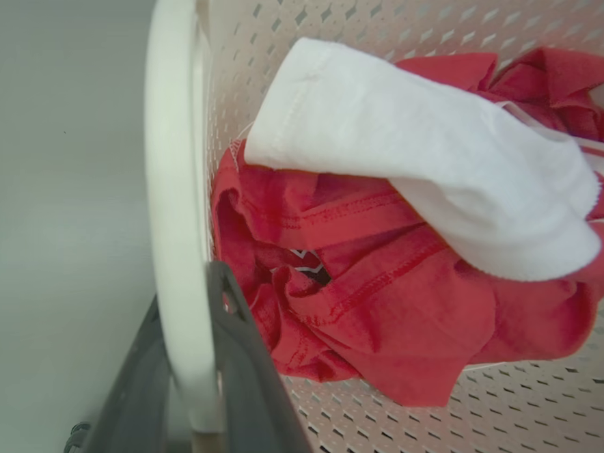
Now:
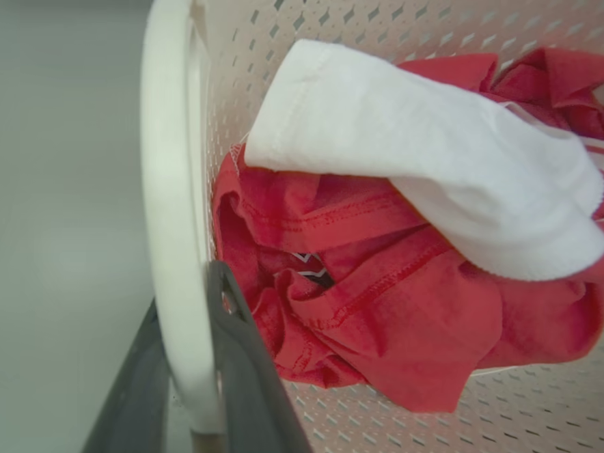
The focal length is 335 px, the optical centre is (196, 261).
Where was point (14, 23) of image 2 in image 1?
out of view
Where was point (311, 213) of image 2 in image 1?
moved
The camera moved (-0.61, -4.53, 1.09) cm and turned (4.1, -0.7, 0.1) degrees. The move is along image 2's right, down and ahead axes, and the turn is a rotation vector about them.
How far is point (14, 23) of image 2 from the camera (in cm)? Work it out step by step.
Same point in image 1: out of view, so can't triangulate
Depth ≈ 31.7 cm
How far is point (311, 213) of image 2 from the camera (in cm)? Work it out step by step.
Same point in image 1: it moved, so can't triangulate
Depth ≈ 15.8 cm
